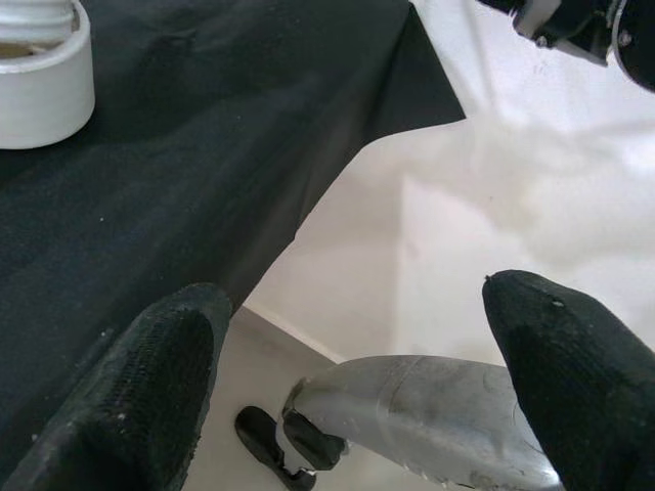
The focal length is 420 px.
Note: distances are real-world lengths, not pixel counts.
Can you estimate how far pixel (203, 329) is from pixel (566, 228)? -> 0.462 m
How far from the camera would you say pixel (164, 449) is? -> 0.066 m
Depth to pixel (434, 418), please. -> 0.321 m
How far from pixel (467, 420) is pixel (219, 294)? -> 0.261 m
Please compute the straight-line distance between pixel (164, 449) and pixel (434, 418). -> 0.294 m
